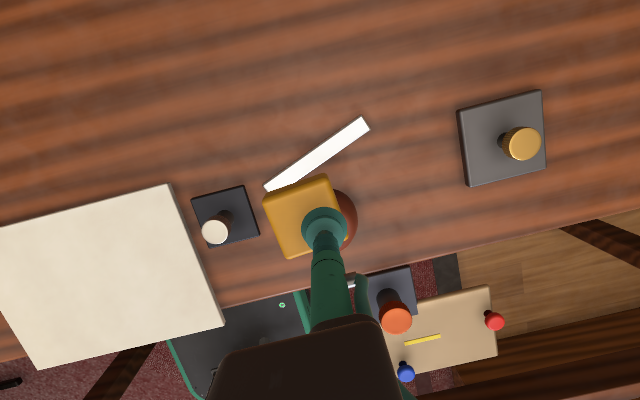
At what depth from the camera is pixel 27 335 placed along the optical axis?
0.51 m

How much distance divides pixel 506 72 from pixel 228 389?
49.9 centimetres

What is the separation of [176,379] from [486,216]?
1.51m

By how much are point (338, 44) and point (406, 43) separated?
0.286 feet

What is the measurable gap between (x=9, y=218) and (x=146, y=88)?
0.28 metres

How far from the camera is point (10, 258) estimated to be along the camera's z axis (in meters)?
0.47

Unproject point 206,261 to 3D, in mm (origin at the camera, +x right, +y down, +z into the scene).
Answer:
(-173, 94, 495)

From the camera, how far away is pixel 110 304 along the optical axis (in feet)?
1.64

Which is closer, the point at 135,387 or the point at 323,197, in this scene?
the point at 323,197

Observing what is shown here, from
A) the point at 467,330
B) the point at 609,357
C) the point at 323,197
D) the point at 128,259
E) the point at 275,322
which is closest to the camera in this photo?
the point at 323,197

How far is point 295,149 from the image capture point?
451 millimetres

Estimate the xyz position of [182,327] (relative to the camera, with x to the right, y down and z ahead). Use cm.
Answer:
(-21.7, 20.1, 51.3)

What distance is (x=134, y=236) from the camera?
1.537 feet

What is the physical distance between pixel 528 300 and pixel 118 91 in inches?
63.71

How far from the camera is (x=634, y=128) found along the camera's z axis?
0.45 meters

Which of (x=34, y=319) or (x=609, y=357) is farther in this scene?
(x=609, y=357)

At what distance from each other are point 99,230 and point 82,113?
0.531 ft

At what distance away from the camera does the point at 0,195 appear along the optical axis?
460 millimetres

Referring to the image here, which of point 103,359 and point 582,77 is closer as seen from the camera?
point 582,77

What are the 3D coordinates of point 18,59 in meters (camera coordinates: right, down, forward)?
(-0.382, -0.178, 0.412)

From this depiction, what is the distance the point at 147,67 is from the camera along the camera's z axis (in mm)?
418

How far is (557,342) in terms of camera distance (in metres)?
1.35

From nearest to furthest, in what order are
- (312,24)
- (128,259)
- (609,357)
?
(312,24) < (128,259) < (609,357)
